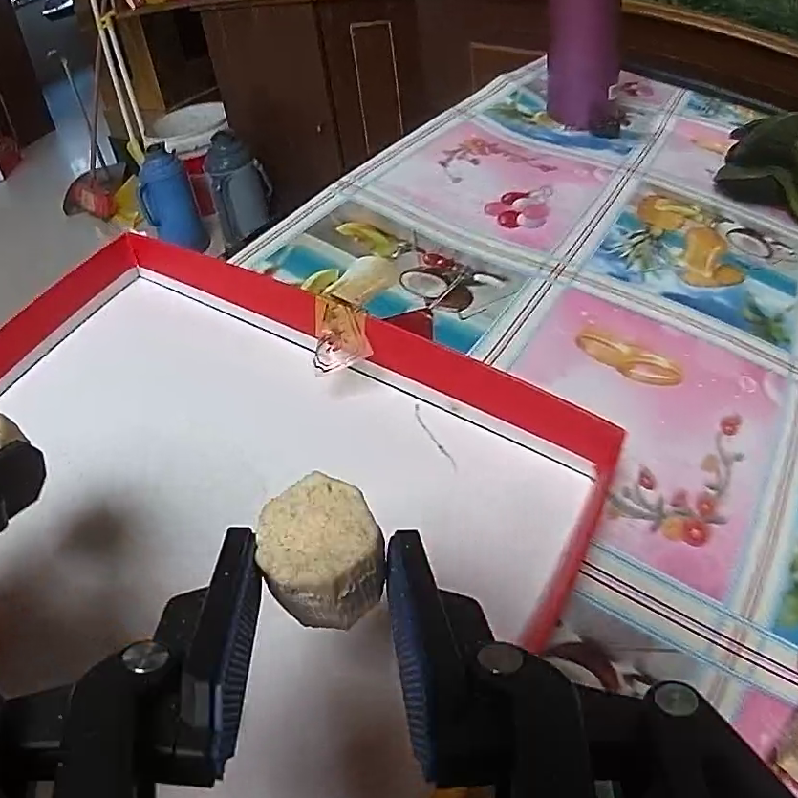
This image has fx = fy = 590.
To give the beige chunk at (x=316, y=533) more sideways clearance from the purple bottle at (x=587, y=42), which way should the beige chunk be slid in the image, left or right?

left

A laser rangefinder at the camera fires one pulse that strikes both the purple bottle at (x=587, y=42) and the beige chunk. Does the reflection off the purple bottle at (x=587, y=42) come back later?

yes

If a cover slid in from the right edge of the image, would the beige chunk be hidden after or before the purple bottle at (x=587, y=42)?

after

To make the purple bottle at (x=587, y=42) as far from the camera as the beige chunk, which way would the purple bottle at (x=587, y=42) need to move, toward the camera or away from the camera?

toward the camera

